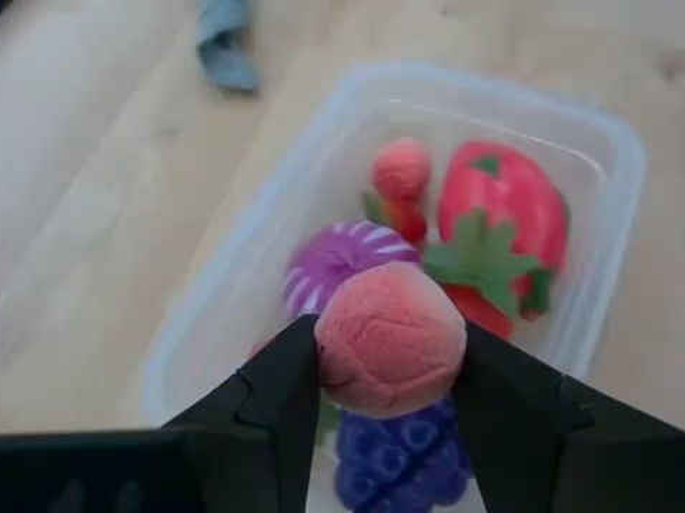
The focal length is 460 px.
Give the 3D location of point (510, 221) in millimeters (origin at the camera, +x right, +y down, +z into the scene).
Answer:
(57, -12, 156)

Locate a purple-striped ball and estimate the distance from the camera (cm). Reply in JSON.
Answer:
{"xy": [337, 262], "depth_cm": 16.4}

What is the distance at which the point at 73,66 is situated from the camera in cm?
31.1

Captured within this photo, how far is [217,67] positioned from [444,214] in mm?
178

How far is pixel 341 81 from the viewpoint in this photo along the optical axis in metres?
0.270

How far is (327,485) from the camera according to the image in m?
0.169

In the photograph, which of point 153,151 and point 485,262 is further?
point 153,151

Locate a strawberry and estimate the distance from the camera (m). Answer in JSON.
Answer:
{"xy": [501, 227], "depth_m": 0.154}

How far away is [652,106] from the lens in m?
0.232

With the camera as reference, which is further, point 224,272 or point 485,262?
point 224,272

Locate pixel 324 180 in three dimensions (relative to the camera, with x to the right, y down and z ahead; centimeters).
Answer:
(-0.9, -3.9, 23.7)

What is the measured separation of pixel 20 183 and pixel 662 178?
1.112 feet

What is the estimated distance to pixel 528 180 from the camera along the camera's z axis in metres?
0.165

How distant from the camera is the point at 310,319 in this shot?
0.338ft

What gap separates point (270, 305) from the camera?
0.207m

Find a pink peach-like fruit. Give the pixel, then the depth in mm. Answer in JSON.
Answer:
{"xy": [390, 339], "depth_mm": 88}

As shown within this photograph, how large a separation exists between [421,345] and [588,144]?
18.9 centimetres

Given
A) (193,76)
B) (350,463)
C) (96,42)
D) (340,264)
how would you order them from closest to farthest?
(350,463), (340,264), (193,76), (96,42)

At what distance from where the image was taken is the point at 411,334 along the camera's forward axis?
3.47 inches

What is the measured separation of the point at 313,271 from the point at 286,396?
102mm
